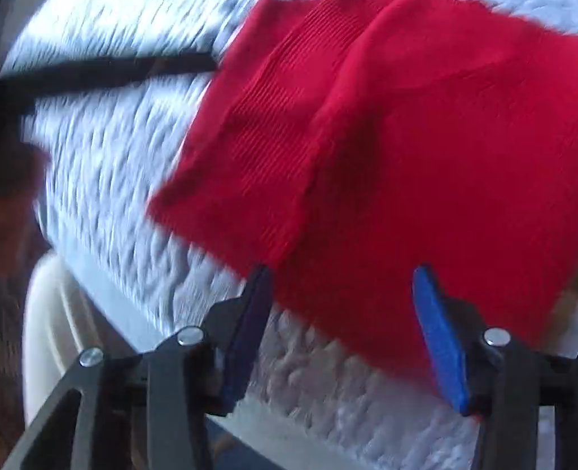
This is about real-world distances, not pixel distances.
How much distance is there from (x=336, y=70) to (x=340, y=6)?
7.1 cm

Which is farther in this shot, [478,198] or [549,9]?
[549,9]

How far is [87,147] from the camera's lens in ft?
0.939

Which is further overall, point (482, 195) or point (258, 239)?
point (258, 239)

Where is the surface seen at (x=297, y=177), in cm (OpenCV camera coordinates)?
(0.5, -3.4, 20.7)

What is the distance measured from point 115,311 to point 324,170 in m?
0.220

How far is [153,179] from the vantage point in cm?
25.6

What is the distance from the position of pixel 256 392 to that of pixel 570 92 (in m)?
0.298

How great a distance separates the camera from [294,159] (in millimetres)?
211

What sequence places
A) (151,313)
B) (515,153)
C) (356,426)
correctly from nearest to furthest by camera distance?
(515,153), (356,426), (151,313)

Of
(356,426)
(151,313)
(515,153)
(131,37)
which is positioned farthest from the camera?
(131,37)

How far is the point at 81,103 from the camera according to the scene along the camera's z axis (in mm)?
301

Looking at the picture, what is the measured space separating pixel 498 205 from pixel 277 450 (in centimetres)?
22.4

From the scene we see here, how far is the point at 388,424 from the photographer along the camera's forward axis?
18.9 cm

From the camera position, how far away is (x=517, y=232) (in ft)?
0.539

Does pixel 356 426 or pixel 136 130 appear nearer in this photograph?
pixel 356 426

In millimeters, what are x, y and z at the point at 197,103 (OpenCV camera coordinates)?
(-77, -103, 260)

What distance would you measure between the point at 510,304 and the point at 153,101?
308mm

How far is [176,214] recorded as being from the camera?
0.217 meters

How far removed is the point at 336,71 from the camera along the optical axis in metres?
0.213

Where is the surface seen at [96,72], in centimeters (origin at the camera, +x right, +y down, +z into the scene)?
(-6.6, -4.9, 9.2)

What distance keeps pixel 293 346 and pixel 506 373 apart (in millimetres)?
159

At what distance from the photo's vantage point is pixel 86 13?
35.0 cm
